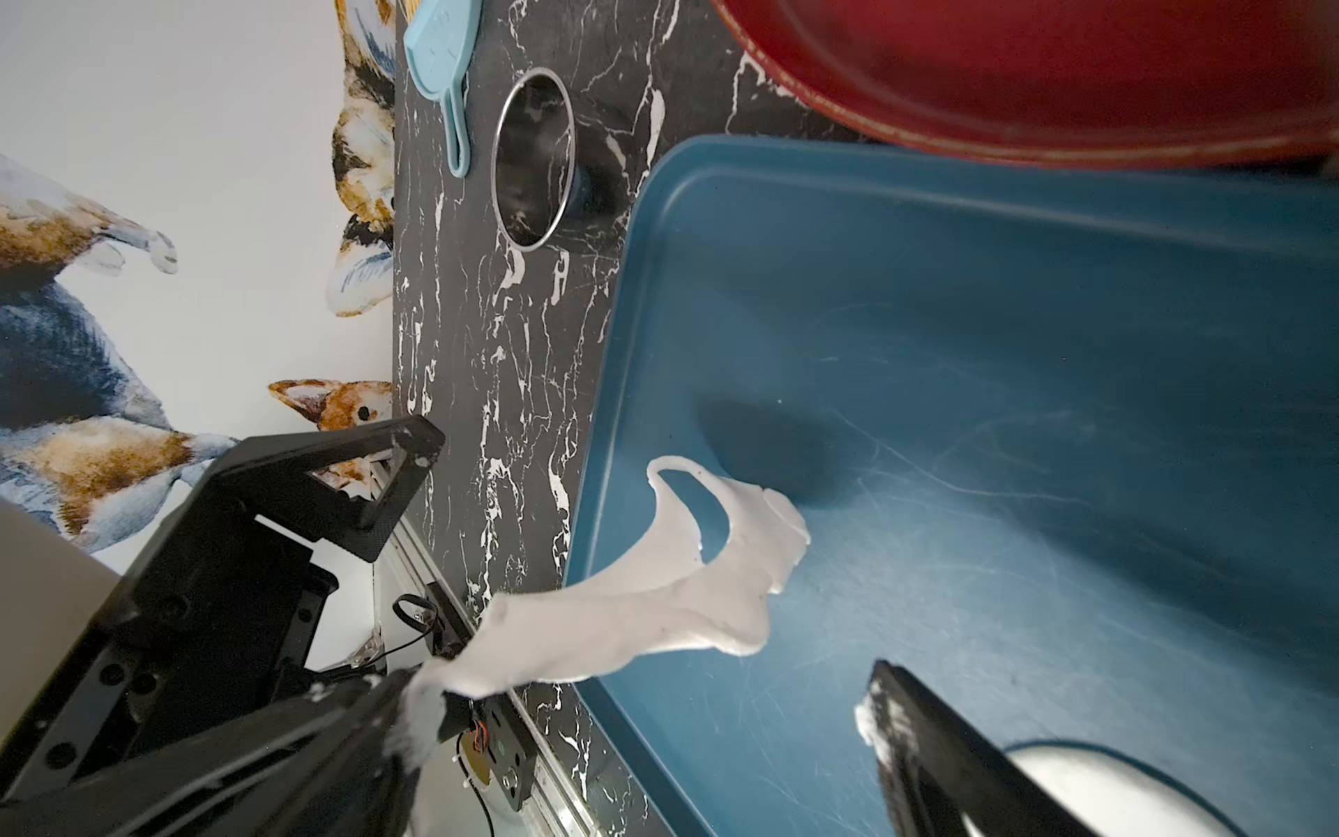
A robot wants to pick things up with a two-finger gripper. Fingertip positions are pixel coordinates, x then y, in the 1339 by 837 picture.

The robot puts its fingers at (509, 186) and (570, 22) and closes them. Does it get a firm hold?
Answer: No

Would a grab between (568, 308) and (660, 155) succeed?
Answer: No

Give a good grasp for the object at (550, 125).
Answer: [[555, 271], [588, 68]]

